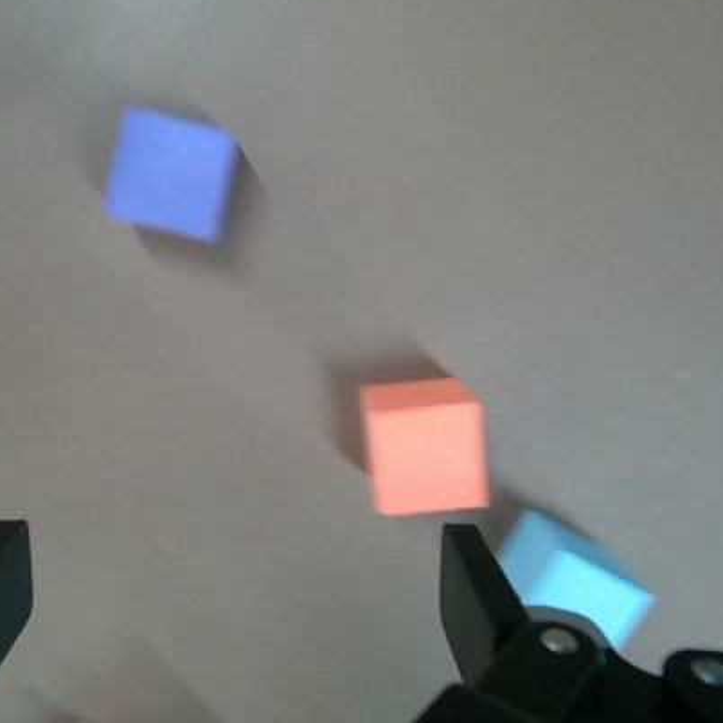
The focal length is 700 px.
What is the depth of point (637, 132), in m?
0.432
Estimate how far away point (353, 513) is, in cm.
46.2
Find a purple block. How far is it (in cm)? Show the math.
Position in the image: (171, 175)
Edges: (111, 160), (233, 190)
Apparent span = √((233 - 111)² + (190 - 160)²) = 126 px
Real span ≈ 6.9 cm
Distance = focal length · real span / apparent span = 700 · 6.9 / 126 = 38.3 cm
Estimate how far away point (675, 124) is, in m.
0.431
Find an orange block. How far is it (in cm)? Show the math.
Position in the image: (427, 446)
Edges: (419, 382), (430, 513)
Apparent span = √((430 - 419)² + (513 - 382)²) = 131 px
Real span ≈ 7.8 cm
Distance = focal length · real span / apparent span = 700 · 7.8 / 131 = 41.7 cm
